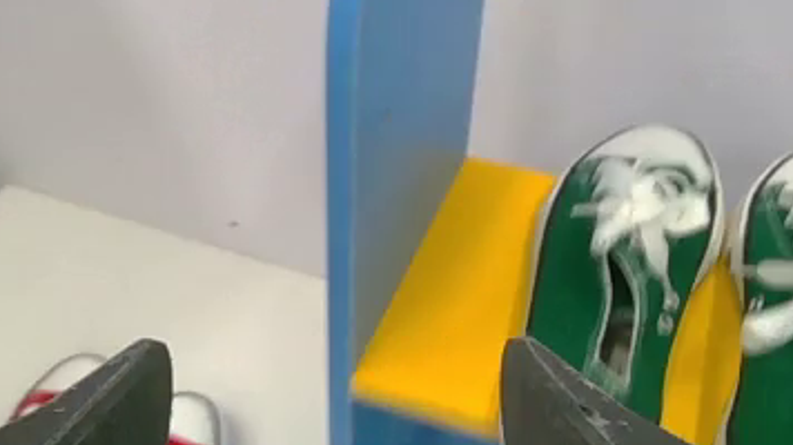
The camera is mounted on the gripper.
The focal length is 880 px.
Q1. Toward the yellow board at (428, 368) in the image: is the green shoe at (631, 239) moved up or down?
A1. down

Q2. Which direction, right or left, would a robot push the green shoe to get it to the yellow board at (428, 368)?
A2. left

Q3. Would 12 centimetres of travel straight ahead put the fingertips further forward than the green shoe?
A3. no

Q4. Would moving the gripper ahead by 6.3 centimetres leave its fingertips short of the yellow board at (428, 368)?
A4. yes

